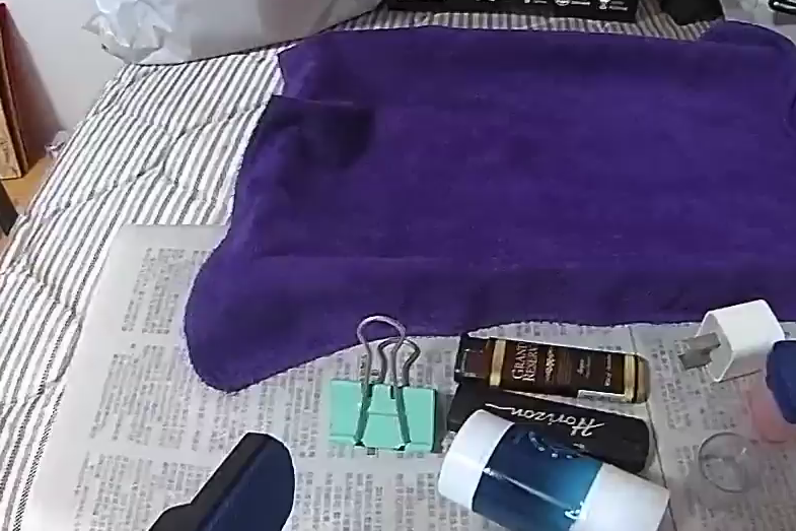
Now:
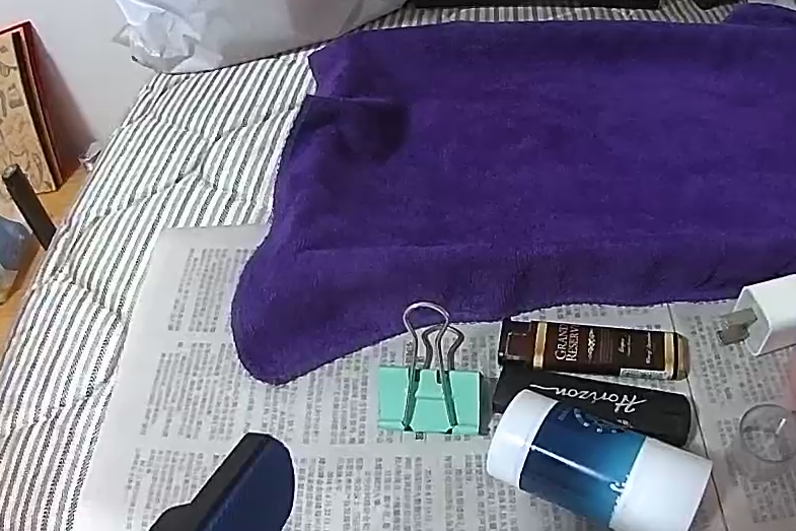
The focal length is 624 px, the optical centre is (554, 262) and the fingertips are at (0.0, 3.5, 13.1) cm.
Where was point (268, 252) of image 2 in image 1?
[224, 256]
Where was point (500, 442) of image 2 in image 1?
[453, 461]
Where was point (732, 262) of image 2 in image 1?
[699, 285]
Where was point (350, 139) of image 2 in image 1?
[314, 143]
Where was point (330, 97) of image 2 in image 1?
[296, 99]
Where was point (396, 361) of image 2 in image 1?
[350, 373]
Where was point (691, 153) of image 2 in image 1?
[661, 172]
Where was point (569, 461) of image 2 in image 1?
[523, 484]
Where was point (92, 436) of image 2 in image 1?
[43, 435]
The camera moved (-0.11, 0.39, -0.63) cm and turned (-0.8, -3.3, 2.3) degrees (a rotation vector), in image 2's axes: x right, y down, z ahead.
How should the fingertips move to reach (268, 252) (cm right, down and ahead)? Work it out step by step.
In image 1: (224, 256)
Lens distortion: too large to triangulate
Estimated depth ≈ 25.7 cm
Right of the camera ≈ -12.8 cm
Down from the camera ≈ -0.5 cm
Offset = (right, down, depth) − fingertips = (-12.8, -0.5, 25.7) − (0.0, 3.5, 13.1) = (-12.8, -4.0, 12.6) cm
Is that point where the fingertips would close? no
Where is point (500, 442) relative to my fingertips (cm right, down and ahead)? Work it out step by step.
In image 1: (453, 461)
Lens distortion: too large to triangulate
Estimated depth ≈ 21.0 cm
Right of the camera ≈ -1.9 cm
Down from the camera ≈ 6.2 cm
Offset = (right, down, depth) − fingertips = (-1.9, 6.2, 21.0) − (0.0, 3.5, 13.1) = (-1.9, 2.7, 7.9) cm
Is that point where the fingertips would close? no
